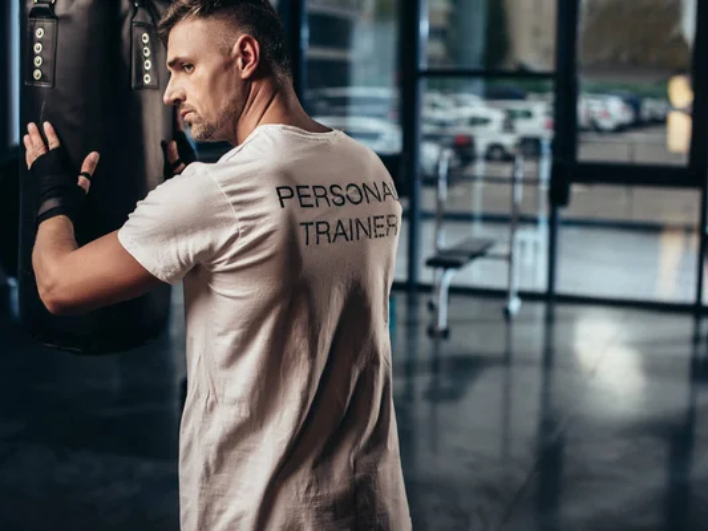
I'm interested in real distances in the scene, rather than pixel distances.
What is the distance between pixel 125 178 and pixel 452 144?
544cm

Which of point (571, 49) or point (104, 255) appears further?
point (571, 49)

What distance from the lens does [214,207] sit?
141 cm

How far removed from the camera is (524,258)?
7563 millimetres

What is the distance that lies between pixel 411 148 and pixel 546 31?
1.23m

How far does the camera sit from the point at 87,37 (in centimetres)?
210

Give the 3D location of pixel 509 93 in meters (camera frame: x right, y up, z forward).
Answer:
(1.09, 1.20, 7.17)

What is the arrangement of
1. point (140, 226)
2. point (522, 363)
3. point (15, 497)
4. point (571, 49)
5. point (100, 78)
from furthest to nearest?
1. point (571, 49)
2. point (522, 363)
3. point (15, 497)
4. point (100, 78)
5. point (140, 226)

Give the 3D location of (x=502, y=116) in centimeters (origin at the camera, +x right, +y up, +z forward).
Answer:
(105, 105, 723)

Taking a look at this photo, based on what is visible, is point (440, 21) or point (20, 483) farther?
point (440, 21)

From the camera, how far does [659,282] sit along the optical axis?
7314 millimetres

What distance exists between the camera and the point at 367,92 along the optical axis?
7.54 m

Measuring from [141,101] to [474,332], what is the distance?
4.29 m

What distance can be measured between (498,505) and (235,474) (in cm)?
225

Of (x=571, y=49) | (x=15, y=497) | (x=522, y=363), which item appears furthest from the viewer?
(x=571, y=49)

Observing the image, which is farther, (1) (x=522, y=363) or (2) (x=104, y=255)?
(1) (x=522, y=363)

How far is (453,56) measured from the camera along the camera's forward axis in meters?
7.27

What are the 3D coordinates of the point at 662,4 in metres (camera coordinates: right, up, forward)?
(2.02, 1.71, 6.69)

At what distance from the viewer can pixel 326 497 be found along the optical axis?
1527 mm

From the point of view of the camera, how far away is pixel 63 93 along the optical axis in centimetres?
206

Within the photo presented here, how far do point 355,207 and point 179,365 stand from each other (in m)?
4.05

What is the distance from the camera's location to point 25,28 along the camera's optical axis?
211 cm

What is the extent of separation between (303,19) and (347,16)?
32 cm
